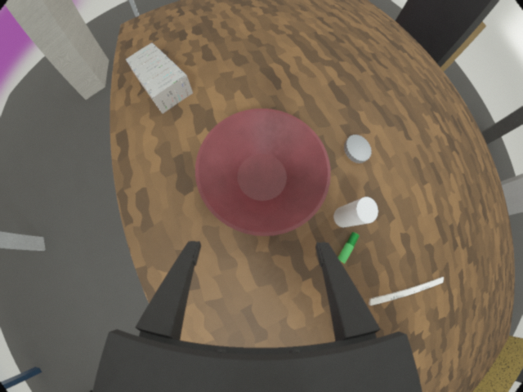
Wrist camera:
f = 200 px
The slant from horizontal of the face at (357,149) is 0°.
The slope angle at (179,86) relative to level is 89°.
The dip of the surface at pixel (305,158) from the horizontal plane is 45°.
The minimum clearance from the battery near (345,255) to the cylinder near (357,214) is 1.1 centimeters.
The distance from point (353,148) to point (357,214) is 14.3 centimeters.
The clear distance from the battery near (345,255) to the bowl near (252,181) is 8.8 centimeters.
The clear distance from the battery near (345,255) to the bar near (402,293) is 8.8 centimeters.
